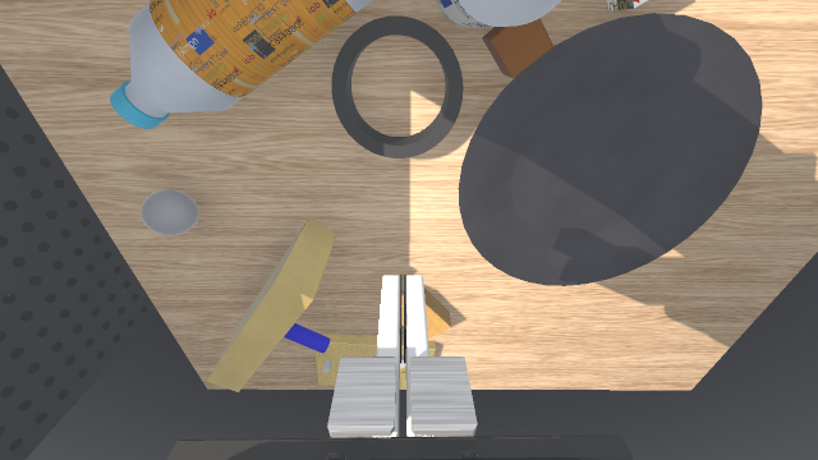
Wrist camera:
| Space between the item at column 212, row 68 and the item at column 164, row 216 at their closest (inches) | 2.5in |
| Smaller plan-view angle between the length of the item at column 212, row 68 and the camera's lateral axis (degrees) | 30 degrees |
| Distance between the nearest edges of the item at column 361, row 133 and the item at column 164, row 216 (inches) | 6.5in |
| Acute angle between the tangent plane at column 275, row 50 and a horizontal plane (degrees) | 53 degrees |
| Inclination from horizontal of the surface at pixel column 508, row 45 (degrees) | 0 degrees |
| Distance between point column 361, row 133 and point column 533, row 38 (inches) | 5.4in |
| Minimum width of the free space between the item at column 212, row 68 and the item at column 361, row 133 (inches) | 0.3in |
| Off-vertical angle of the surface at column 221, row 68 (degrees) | 57 degrees |
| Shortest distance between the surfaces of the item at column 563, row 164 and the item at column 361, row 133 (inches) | 0.7in |
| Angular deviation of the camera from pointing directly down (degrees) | 33 degrees |
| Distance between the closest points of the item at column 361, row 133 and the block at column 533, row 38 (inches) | 0.9in |
